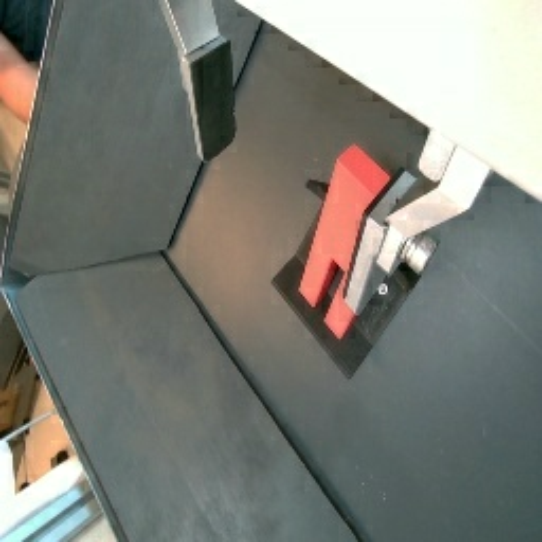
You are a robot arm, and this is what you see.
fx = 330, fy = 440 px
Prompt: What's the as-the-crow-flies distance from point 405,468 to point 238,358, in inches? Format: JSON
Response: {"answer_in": 9.1}

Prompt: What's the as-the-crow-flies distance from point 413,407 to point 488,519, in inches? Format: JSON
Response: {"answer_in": 4.0}

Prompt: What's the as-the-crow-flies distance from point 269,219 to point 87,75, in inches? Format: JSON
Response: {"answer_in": 10.4}

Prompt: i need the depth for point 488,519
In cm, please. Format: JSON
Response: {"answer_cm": 32.6}

